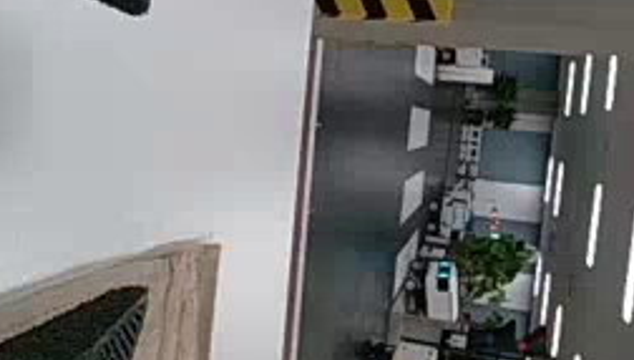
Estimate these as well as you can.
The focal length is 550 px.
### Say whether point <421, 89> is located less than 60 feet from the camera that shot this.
yes

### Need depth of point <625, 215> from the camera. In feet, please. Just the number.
21.6

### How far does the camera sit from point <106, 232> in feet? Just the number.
1.0

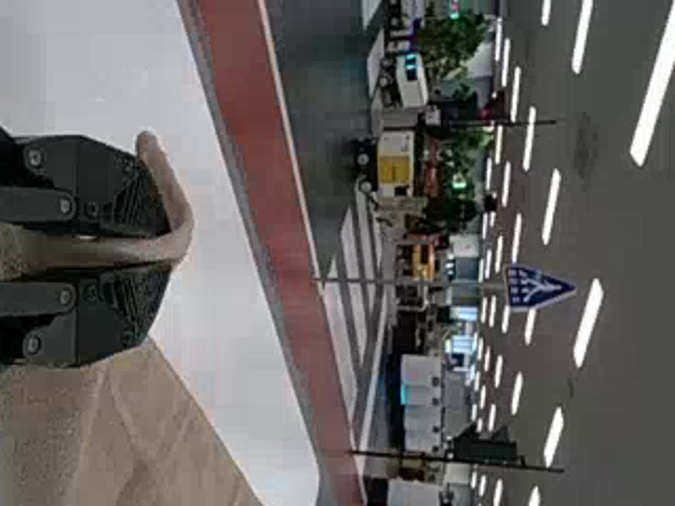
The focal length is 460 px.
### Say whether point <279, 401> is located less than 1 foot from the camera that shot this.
no

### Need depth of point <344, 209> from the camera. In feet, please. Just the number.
16.7

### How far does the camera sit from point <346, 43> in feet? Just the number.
16.7

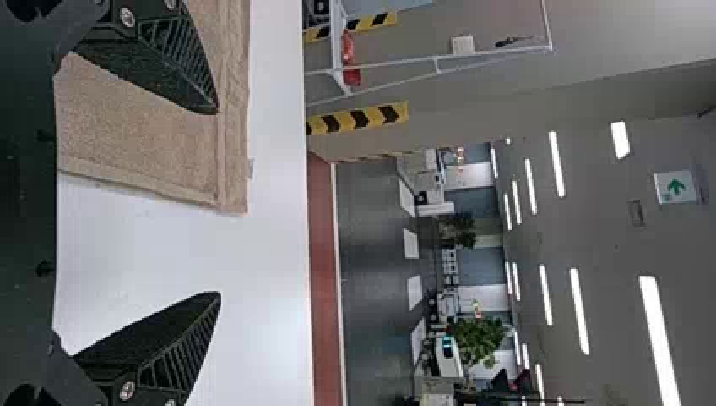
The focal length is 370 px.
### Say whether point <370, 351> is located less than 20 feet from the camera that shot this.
yes

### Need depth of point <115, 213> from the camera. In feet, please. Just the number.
0.9

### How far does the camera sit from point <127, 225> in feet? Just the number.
0.9

